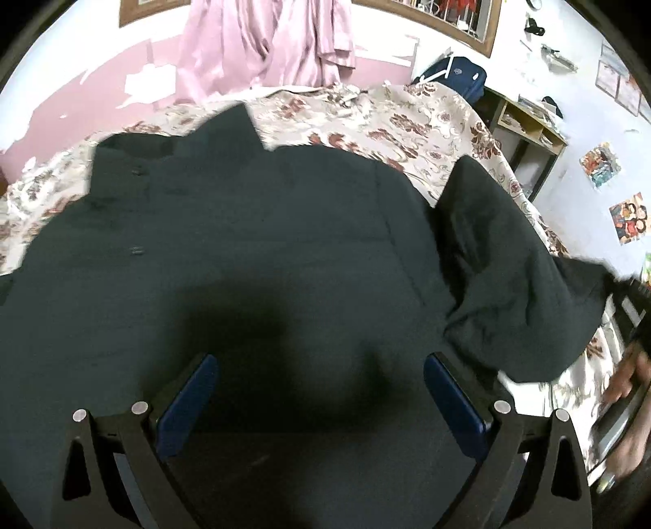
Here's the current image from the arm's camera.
Is the distance from the camera to the large dark green-black garment at pixel 252,244 greater than the distance to the spot at pixel 529,214?
Answer:
No
Is the distance from the camera to the spot at pixel 521,349 greater than the distance to the spot at pixel 423,86?
Answer:
No
Is the distance from the camera to the spot at pixel 261,326 greater than the distance to the floral bedsheet at pixel 366,118?
Answer:
No
Is the distance from the camera to the spot at pixel 424,317 greater than the distance to the spot at pixel 388,484?
Answer:
Yes
camera to the spot at pixel 293,96 distance pls
Reply in plain English.
Answer:
590 mm, roughly.
Kindly provide the distance between the floral bedsheet at pixel 366,118 and the large dark green-black garment at pixel 252,244. Reply in plain English.
Answer:
Approximately 671 mm.
